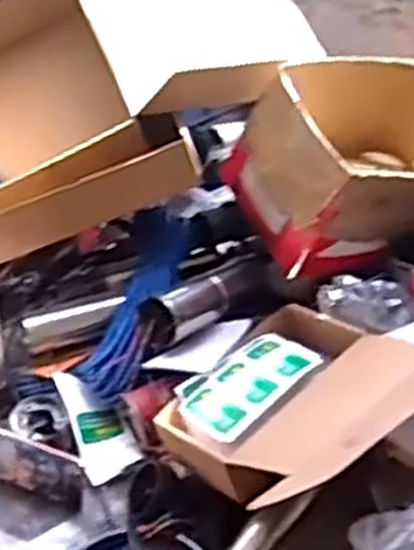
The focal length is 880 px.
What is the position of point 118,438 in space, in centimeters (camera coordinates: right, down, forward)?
(-12.1, 22.3, 119.0)

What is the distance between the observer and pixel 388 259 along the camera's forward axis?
1.222 m

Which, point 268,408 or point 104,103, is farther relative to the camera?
point 104,103

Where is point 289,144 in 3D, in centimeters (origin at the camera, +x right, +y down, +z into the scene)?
(11.3, -17.9, 122.1)

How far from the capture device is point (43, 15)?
1459mm

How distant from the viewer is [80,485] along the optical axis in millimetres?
1131

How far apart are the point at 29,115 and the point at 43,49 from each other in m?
0.112

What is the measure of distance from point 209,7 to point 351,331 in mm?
629

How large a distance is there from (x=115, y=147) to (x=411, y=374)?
0.551 meters

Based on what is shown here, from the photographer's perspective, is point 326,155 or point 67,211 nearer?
point 326,155

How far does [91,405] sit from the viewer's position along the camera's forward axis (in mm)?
1208

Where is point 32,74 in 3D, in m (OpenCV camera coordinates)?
(-0.299, -0.343, 1.493)

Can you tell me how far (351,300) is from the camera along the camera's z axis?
3.800ft

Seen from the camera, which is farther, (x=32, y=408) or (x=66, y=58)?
(x=66, y=58)

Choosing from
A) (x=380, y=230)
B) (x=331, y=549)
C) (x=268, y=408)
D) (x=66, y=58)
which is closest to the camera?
(x=331, y=549)

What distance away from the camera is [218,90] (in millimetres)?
1296

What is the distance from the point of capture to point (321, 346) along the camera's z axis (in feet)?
3.836

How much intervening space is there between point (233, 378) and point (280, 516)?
0.191 m

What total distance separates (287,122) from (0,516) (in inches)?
25.50

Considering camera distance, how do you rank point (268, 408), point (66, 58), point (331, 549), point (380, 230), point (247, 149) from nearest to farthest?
point (331, 549), point (268, 408), point (380, 230), point (247, 149), point (66, 58)

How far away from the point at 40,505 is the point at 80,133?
2.078ft

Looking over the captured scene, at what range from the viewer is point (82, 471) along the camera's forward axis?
1.141m

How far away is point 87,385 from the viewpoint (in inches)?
47.73
